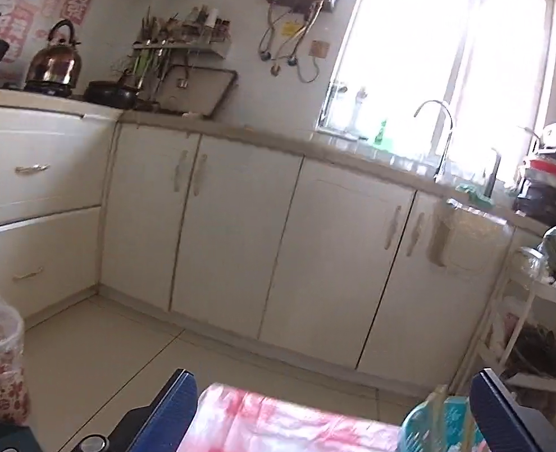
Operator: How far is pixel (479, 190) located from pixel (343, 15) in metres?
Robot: about 1.11 metres
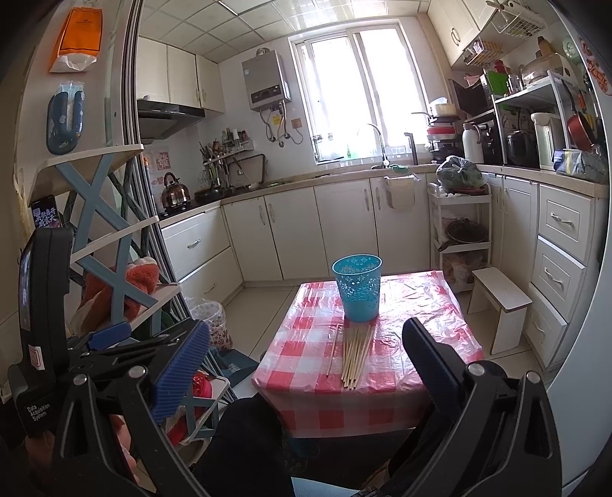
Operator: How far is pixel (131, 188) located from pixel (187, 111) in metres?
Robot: about 1.28 metres
